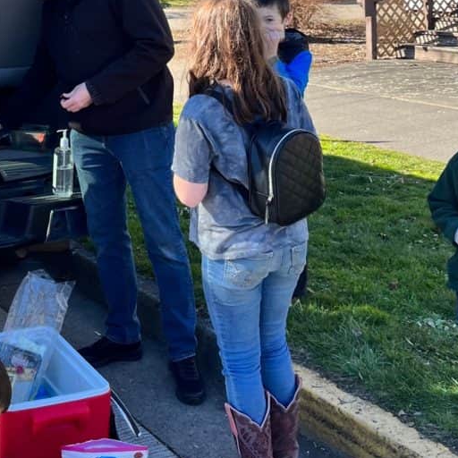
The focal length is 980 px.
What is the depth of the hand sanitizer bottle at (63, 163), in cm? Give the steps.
Opposite edges: (63, 129), (63, 197)
True size ≈ 32.7 cm
Size in the image = 197 - 129 = 68 px
Depth = focal length * true size / size in the image = 980 * 32.7 / 68 = 471.3 cm
